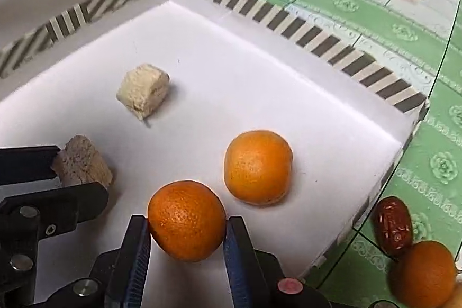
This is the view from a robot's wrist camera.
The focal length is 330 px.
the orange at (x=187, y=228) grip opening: 3.1 cm
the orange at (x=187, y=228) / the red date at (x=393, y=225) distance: 9.5 cm
